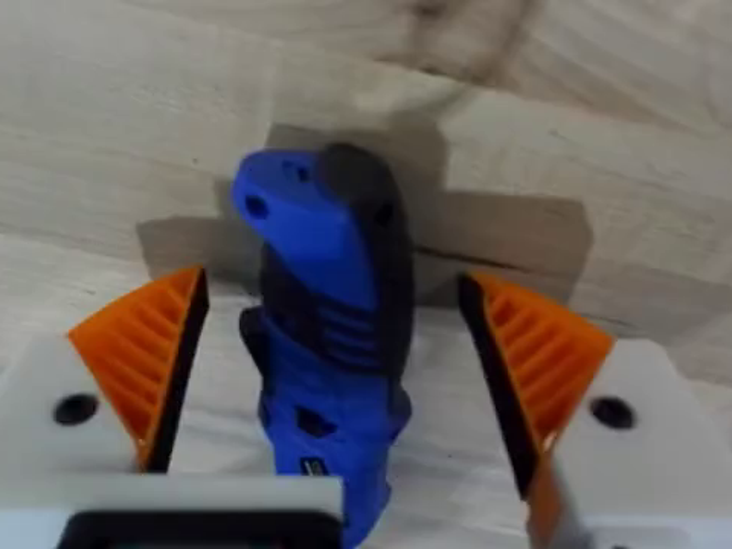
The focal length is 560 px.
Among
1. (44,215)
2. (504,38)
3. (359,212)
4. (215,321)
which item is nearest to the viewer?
(504,38)

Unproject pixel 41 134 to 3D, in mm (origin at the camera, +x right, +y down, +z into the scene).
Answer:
(-103, -45, 171)

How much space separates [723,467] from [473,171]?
0.323 ft

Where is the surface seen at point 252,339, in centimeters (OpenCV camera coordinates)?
(-3.8, 2.1, 18.2)

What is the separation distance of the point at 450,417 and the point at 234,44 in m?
0.17

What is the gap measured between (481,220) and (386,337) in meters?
0.05

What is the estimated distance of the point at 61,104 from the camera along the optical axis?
0.16 m

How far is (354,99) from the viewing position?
0.523ft

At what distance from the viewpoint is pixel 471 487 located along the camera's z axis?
0.914 ft

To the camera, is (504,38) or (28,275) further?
(28,275)

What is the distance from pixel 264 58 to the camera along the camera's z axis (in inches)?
6.02

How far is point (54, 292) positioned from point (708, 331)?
0.804 ft

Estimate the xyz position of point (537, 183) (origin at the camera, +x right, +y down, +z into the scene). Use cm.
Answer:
(5.2, -2.8, 17.3)

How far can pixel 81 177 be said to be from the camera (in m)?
0.18

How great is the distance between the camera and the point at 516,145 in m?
0.17

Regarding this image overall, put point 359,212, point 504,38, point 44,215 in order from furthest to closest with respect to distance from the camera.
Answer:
point 44,215 > point 359,212 > point 504,38

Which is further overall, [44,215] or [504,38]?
[44,215]

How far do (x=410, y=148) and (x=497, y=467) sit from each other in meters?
0.17

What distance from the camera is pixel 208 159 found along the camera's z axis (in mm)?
174

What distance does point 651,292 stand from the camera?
19.7cm

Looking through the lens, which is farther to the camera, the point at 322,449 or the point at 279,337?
the point at 322,449

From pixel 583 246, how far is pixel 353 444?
0.10m

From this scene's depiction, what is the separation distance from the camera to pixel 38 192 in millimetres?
185
